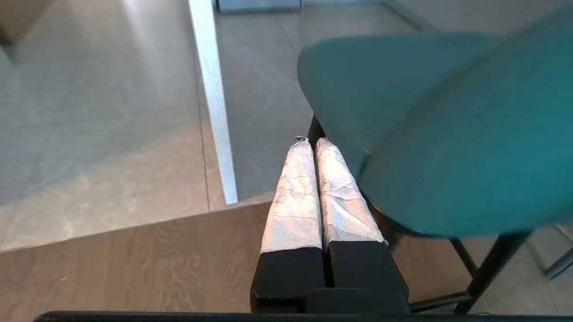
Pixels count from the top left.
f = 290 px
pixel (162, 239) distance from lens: 35.5 in.
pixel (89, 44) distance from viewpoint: 67.8 in.
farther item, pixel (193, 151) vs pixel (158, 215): Pixel (193, 151).
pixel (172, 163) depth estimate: 44.1 in.
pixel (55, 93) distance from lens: 54.6 in.
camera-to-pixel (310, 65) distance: 19.0 in.
